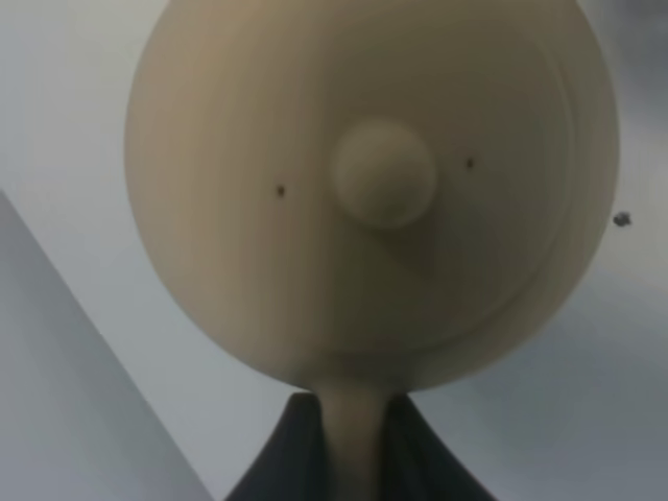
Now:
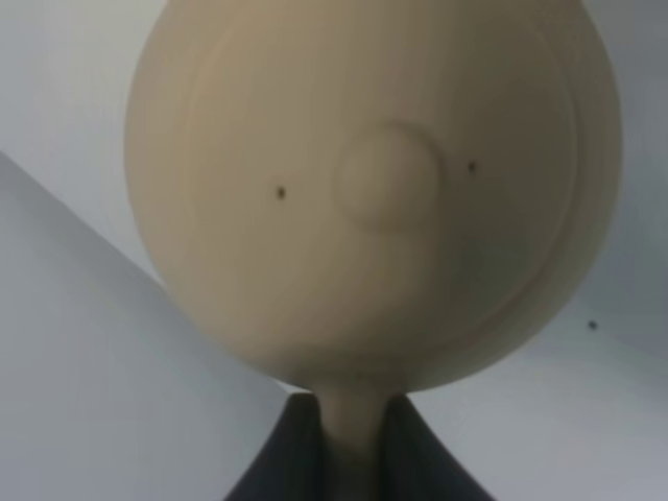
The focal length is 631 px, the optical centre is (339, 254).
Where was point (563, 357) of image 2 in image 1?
hidden
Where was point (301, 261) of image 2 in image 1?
[254, 145]
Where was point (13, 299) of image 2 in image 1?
out of view
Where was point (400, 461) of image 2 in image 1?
on the gripper
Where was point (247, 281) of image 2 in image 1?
[190, 149]
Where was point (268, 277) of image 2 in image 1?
[214, 151]
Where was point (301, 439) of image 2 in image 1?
on the gripper
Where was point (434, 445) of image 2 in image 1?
on the gripper
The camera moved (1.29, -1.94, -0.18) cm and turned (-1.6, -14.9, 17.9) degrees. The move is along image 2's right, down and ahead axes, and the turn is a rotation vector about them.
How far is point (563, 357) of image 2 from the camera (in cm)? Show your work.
In image 1: hidden, so can't triangulate
Depth: about 20.5 cm
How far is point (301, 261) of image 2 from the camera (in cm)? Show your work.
In image 1: (254, 145)
Lens distortion: small
With the camera's turn undone = (254, 145) rotated by (1.6, 14.9, -17.9) degrees = (384, 134)
Shift in y = 134 - 261 = -127 px
Pixels from centre = 134 - 254 = -120 px
Depth = (focal length * move down - pixels from centre * move ahead) / shift = (631 * (-1.94) - (-120) * (-0.18)) / (-127) = (-1224.14 - 21.6) / (-127) = -1245.74 / (-127) = 9.8 cm
